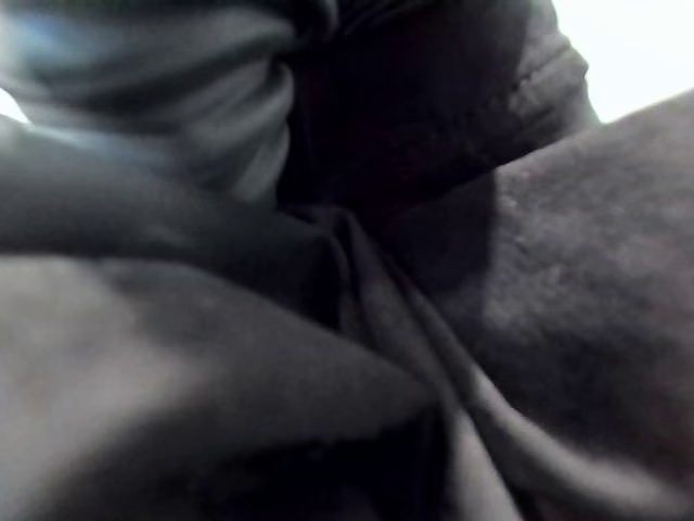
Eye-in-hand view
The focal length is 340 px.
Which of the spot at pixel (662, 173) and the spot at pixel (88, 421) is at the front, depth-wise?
the spot at pixel (88, 421)
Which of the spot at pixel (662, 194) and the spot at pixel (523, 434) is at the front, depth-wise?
the spot at pixel (523, 434)
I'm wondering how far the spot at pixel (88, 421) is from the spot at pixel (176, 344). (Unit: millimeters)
22mm
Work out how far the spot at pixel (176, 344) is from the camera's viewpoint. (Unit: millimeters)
80mm
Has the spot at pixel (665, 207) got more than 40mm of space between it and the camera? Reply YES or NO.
YES
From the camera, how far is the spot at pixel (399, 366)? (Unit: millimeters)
78mm
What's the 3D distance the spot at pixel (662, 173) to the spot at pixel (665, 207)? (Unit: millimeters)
9mm
